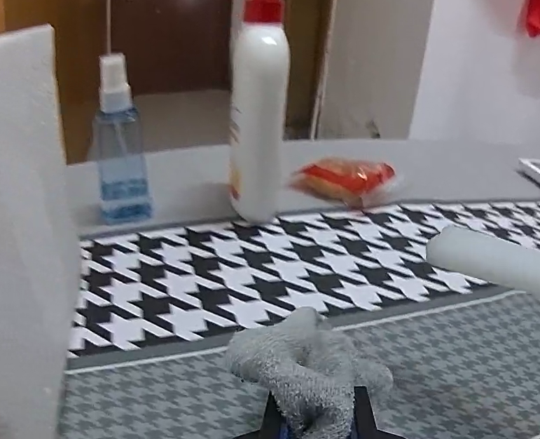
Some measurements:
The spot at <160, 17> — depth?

129.5 inches

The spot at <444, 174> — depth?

17.3 inches

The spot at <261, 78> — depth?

10.9 inches

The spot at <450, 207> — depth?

14.8 inches

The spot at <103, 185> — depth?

12.4 inches

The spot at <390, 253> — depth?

12.0 inches

